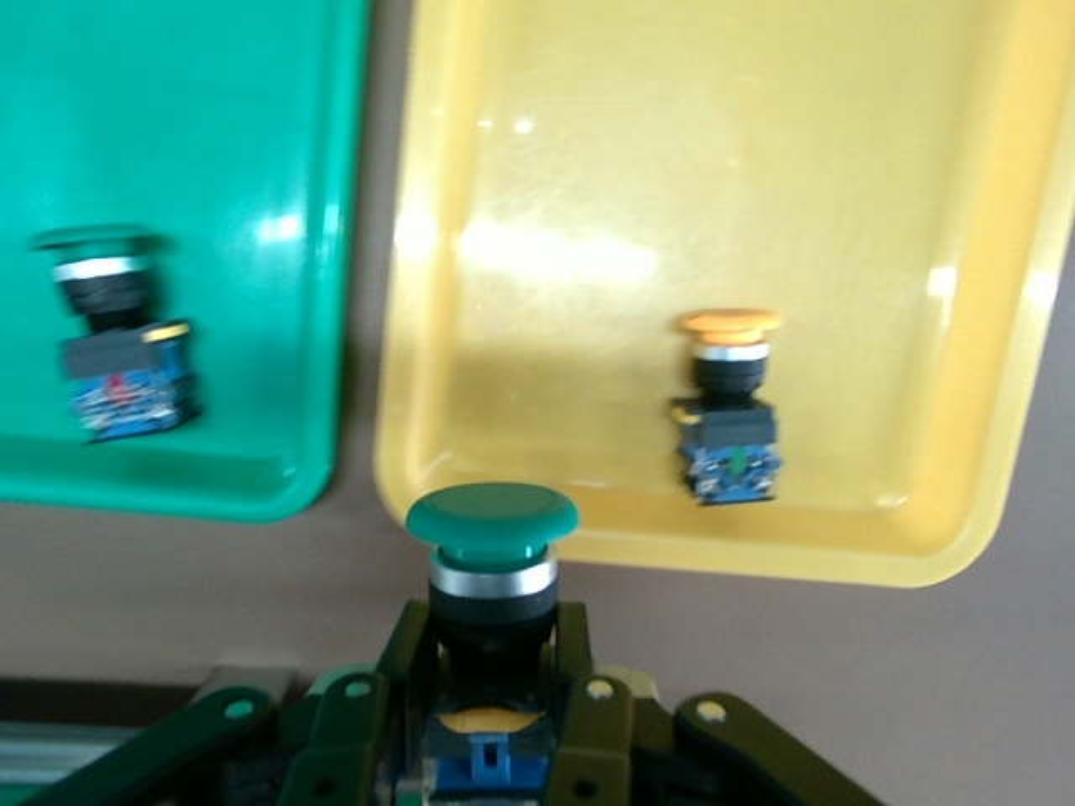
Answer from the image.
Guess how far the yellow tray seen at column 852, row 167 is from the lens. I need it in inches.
10.9 inches
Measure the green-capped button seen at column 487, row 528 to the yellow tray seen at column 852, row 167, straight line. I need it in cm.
23.8 centimetres
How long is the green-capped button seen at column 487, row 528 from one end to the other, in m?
0.038 metres
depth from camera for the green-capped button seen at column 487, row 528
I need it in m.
0.138 metres
